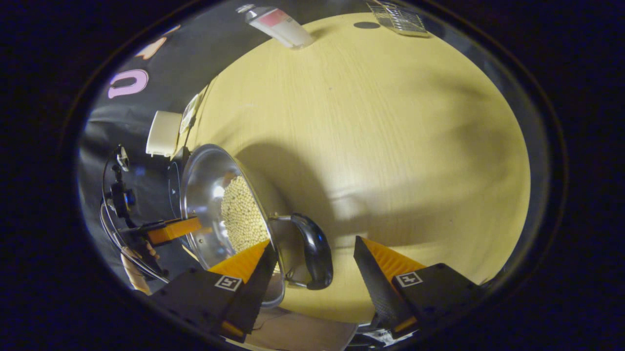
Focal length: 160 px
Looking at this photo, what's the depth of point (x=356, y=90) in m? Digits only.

0.160

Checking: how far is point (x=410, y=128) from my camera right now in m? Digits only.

0.133

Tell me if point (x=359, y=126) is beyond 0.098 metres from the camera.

yep

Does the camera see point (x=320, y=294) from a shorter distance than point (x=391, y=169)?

nope

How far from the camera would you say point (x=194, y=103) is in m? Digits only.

0.384

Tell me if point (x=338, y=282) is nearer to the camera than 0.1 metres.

nope

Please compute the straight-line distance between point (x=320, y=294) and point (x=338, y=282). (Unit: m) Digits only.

0.046

